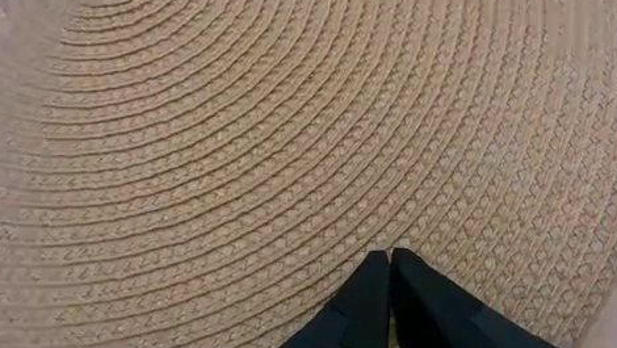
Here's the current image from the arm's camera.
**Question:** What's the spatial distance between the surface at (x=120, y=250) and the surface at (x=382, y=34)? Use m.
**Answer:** About 0.101 m.

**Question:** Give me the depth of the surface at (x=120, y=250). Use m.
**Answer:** About 0.118 m.

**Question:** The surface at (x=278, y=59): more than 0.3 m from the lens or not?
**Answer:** Nope.

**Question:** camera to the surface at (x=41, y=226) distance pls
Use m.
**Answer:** About 0.123 m.

